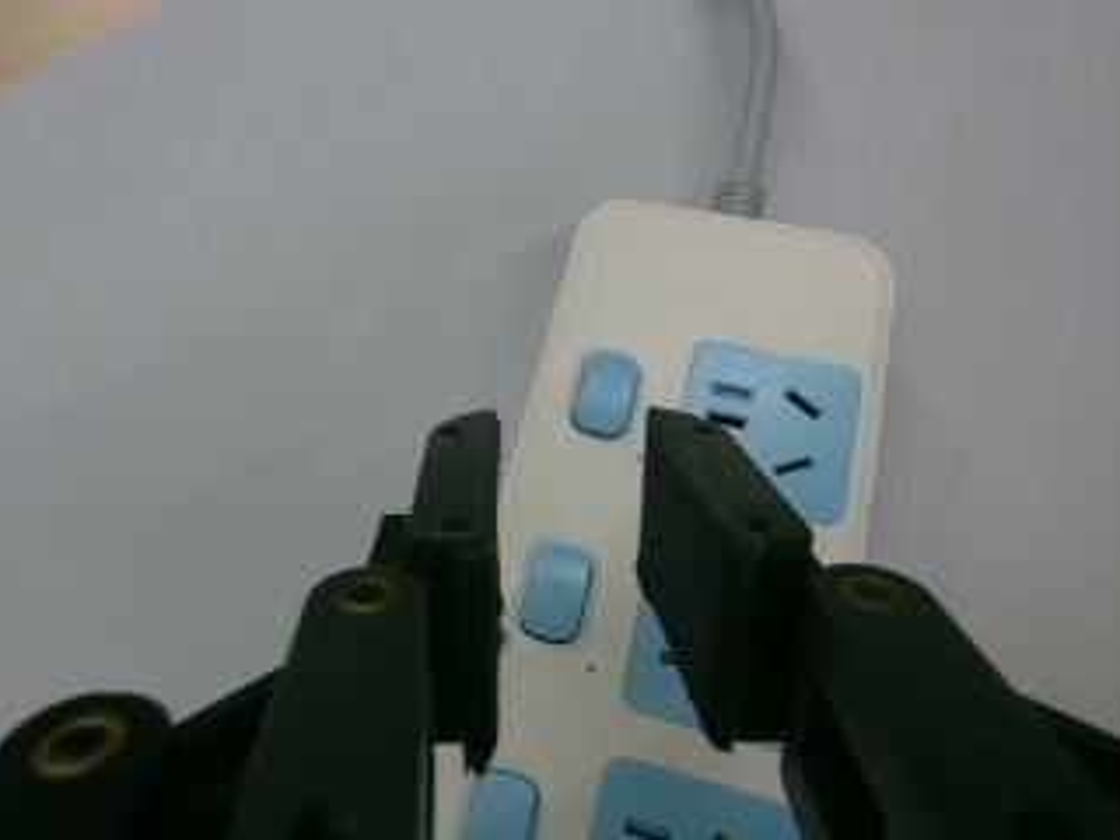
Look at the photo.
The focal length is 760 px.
Grasp planning: width of the blue switch at (554, 589) in millimetres?
12
How much length does the blue switch at (554, 589) have in millimetres?
18
Say the depth of the strip at (722, 351). Give it in millimetres.
161
